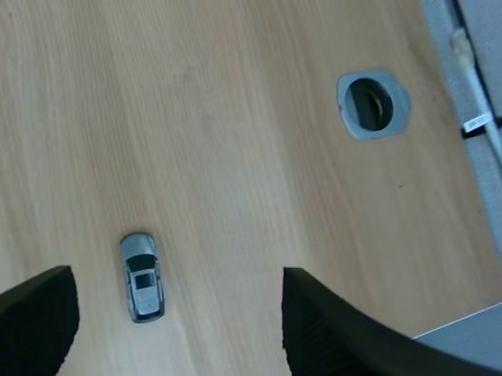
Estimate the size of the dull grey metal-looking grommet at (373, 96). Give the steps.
True size ~ 6.9 cm
Endpoints: (369, 70), (380, 137)
Size in the image = sqrt((380 - 369)**2 + (137 - 70)**2) = 68 px
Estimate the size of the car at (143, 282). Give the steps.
True size ~ 6.7 cm
Endpoints: (136, 232), (149, 321)
Size in the image = sqrt((149 - 136)**2 + (321 - 232)**2) = 90 px
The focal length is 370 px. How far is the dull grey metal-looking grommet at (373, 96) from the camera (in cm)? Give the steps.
Depth = focal length * true size / size in the image = 370 * 6.9 / 68 = 37.5 cm
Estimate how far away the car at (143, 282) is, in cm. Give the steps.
Depth = focal length * true size / size in the image = 370 * 6.7 / 90 = 27.5 cm
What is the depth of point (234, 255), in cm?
31.9
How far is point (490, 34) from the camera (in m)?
0.35
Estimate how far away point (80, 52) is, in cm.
31.1
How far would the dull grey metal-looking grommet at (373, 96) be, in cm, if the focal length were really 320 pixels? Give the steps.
Depth = focal length * true size / size in the image = 320 * 6.9 / 68 = 32.5 cm
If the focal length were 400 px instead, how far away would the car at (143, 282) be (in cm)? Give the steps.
Depth = focal length * true size / size in the image = 400 * 6.7 / 90 = 29.8 cm
